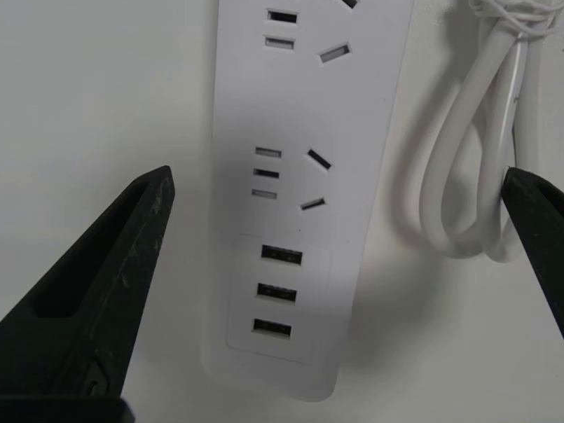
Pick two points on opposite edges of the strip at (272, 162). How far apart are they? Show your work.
Actual size ≈ 4.8 cm
Edge pixels: (213, 159), (379, 169)
Apparent size = √((379 - 213)² + (169 - 159)²) = 166 px
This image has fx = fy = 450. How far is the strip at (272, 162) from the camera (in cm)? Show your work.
Distance = focal length · actual size / apparent size = 450 · 4.8 / 166 = 13.0 cm
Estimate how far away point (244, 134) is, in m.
0.127
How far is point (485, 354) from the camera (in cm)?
17.7
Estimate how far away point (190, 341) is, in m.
0.203
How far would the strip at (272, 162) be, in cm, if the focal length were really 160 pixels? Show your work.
Distance = focal length · actual size / apparent size = 160 · 4.8 / 166 = 4.6 cm
